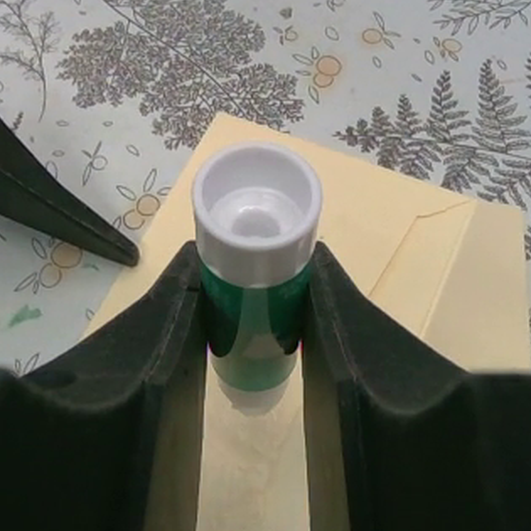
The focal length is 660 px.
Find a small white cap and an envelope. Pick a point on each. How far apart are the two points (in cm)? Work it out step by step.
Small white cap: pixel (257, 191), depth ≈ 10.3 cm
Envelope: pixel (437, 257), depth ≈ 23.5 cm
Offset across the image ≈ 6.8 cm
Depth offset = 23.5 − 10.3 = 13.2 cm
Distance = √(offset across the image² + depth offset²) = √(6.8² + 13.2²) = 14.8 cm
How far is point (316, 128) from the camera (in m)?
0.270
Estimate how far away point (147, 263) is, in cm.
25.1
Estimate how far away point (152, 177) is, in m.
0.270
